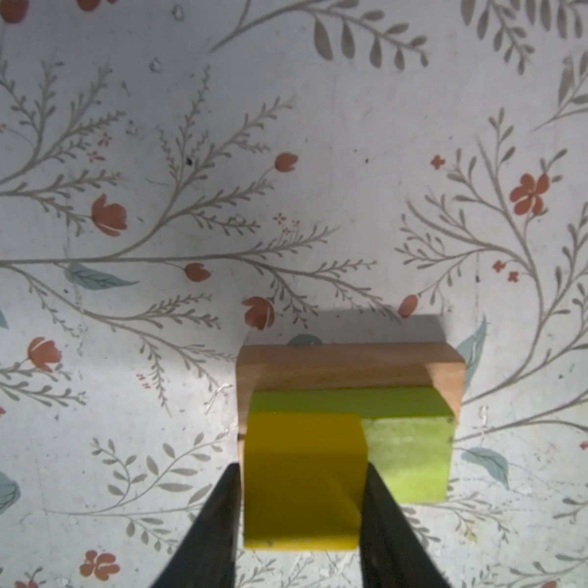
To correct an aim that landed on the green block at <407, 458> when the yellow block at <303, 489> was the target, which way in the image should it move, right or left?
left
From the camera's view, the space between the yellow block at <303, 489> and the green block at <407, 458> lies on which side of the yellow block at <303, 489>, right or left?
right
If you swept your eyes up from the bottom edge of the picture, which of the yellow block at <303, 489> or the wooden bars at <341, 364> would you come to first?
the yellow block
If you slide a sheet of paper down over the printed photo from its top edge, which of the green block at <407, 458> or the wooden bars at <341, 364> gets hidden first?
the wooden bars
